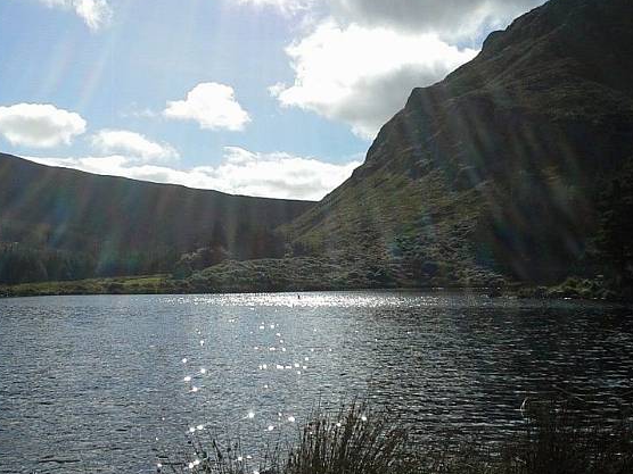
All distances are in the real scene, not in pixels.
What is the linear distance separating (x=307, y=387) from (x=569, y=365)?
21.0m

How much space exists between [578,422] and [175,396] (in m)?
30.4

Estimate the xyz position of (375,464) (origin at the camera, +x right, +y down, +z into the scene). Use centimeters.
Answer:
(118, 467, 1319)

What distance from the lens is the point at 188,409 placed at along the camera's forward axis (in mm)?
38218

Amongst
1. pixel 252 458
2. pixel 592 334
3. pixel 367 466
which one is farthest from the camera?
pixel 592 334

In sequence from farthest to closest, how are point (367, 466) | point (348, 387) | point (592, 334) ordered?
1. point (592, 334)
2. point (348, 387)
3. point (367, 466)

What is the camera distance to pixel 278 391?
4418cm

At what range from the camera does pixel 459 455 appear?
1561cm

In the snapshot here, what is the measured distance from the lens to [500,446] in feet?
81.0

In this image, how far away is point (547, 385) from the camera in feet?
139

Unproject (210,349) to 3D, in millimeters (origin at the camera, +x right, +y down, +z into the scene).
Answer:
(-11774, 12474, 69774)

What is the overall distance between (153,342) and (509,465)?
6515 centimetres

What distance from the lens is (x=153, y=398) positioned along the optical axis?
41.8m

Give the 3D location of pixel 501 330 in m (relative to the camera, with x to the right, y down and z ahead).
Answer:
(22.42, 11.43, 79.61)

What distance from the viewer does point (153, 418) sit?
35.7 metres

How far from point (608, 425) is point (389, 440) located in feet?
57.7

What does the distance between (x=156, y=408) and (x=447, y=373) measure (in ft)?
73.9

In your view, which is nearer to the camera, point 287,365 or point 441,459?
point 441,459

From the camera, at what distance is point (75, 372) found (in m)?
52.6

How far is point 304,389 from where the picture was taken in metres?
44.8

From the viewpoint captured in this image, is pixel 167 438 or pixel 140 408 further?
pixel 140 408

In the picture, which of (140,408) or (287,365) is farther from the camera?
(287,365)

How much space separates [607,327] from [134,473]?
65.2 meters
